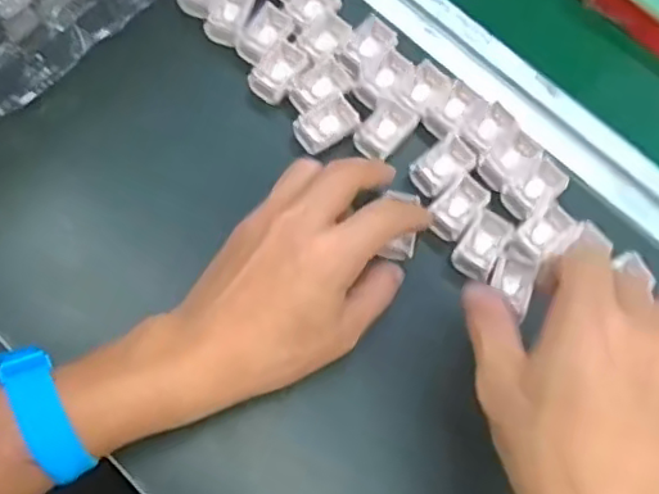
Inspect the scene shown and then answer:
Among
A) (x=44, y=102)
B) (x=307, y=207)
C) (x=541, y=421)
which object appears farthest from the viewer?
(x=44, y=102)

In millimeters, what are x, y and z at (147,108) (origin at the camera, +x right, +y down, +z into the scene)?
(-109, -83, 430)

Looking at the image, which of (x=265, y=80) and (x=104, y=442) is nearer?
(x=104, y=442)

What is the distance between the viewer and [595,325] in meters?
0.304

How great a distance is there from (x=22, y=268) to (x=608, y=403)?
31.3 cm

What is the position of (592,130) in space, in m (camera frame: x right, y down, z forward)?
(0.159, -0.071, 0.460)

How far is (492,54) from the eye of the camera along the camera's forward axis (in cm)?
47.0

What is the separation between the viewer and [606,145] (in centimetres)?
45.8

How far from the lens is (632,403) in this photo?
0.293 meters

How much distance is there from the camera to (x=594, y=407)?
0.962ft

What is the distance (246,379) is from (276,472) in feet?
0.247

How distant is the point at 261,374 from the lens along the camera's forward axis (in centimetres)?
34.1

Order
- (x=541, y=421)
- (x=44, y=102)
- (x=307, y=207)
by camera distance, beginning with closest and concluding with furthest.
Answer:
1. (x=541, y=421)
2. (x=307, y=207)
3. (x=44, y=102)

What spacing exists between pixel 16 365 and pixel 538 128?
1.040ft

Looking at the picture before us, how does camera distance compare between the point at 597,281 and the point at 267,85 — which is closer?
the point at 597,281

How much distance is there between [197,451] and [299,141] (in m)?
0.181

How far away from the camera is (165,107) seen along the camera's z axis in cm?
43.2

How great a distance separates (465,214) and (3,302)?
268 millimetres

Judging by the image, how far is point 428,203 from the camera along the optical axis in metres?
0.420

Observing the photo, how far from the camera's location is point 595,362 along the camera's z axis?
0.979 feet

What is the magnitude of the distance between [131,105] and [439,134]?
0.183 metres

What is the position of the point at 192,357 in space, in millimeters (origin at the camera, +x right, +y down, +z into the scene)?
(-62, 50, 329)
